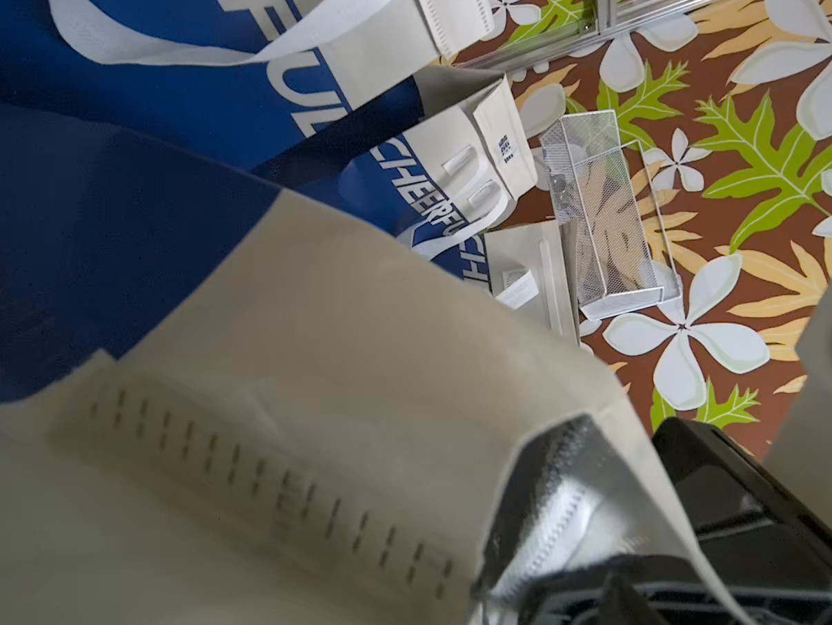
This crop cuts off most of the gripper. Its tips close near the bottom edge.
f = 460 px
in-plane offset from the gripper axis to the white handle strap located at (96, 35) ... 15cm to the left / 11cm up.
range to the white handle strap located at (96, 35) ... 19cm.
